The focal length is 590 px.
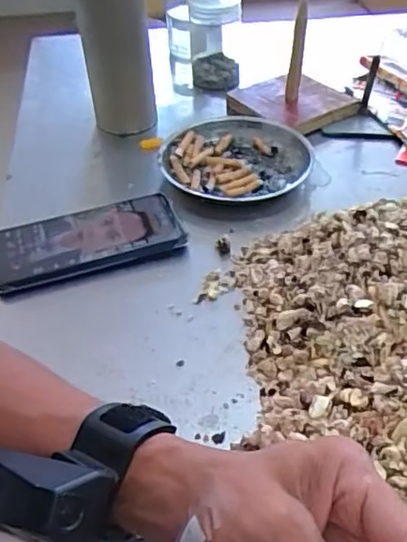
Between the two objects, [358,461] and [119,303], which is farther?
[119,303]

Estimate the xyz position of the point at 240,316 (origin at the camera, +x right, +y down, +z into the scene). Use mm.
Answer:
(28, 34, 437)

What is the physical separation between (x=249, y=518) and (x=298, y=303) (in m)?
0.23

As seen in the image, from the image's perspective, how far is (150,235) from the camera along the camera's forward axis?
1.647 feet

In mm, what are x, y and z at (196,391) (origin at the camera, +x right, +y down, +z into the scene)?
(-5, 81, 390)

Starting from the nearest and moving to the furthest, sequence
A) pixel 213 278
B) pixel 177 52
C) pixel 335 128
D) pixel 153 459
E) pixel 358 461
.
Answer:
pixel 358 461 < pixel 153 459 < pixel 213 278 < pixel 335 128 < pixel 177 52

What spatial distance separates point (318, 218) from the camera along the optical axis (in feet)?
1.64

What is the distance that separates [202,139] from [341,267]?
0.24m

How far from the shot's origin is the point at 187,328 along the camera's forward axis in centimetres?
43.3

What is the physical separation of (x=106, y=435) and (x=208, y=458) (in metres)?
0.06

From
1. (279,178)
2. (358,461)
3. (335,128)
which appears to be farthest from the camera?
(335,128)

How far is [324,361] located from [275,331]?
4.2cm

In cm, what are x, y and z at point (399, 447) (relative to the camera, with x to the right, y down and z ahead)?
(10.8, 9.8, 31.6)

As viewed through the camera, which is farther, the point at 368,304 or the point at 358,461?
the point at 368,304

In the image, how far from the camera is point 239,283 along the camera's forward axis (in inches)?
18.15

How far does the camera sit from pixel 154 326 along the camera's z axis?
437 millimetres

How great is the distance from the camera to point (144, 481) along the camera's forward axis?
258 mm

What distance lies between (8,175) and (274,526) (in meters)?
0.53

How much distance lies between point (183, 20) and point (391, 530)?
0.70m

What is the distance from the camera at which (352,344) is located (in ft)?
1.28

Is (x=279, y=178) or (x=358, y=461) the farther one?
(x=279, y=178)

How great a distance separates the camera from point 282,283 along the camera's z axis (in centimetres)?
44.7

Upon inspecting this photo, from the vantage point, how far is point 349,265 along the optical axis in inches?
17.00
